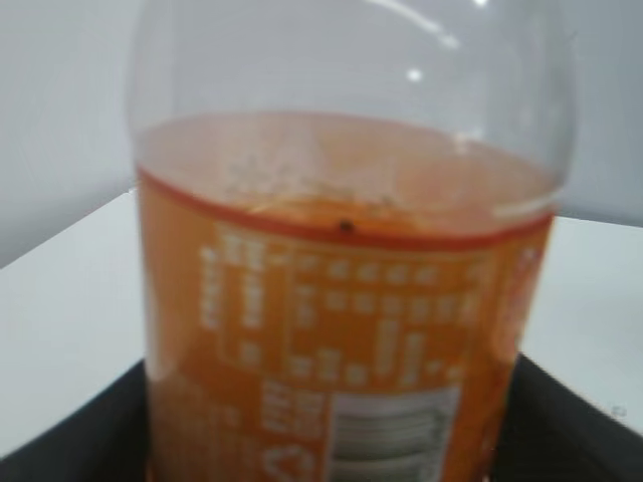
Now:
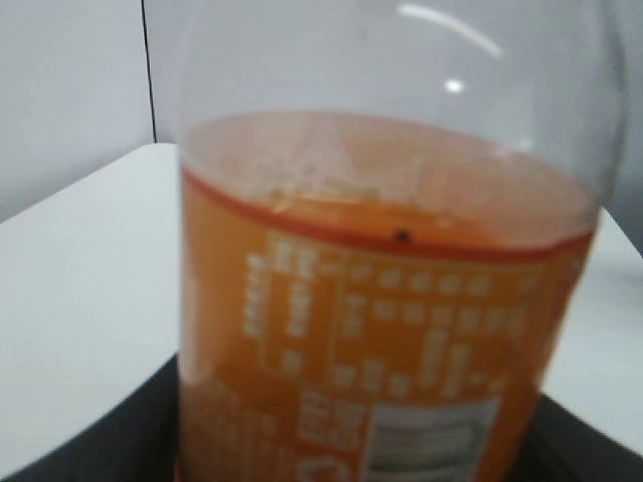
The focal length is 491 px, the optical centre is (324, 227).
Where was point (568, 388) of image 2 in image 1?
out of view
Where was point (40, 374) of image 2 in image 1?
out of view
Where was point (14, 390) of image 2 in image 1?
out of view
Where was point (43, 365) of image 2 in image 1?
out of view
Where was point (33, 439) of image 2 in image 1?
out of view
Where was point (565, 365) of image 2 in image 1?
out of view
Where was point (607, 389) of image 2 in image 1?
out of view
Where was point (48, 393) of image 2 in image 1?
out of view
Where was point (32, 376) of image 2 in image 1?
out of view
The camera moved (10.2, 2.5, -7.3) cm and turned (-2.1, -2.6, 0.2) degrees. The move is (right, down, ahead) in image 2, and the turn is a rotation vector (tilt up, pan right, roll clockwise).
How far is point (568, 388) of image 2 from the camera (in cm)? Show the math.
Same point in image 1: out of view, so can't triangulate
Estimated depth ≈ 30.4 cm
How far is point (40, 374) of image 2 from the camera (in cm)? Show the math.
Same point in image 1: out of view, so can't triangulate
Estimated depth ≈ 28.8 cm
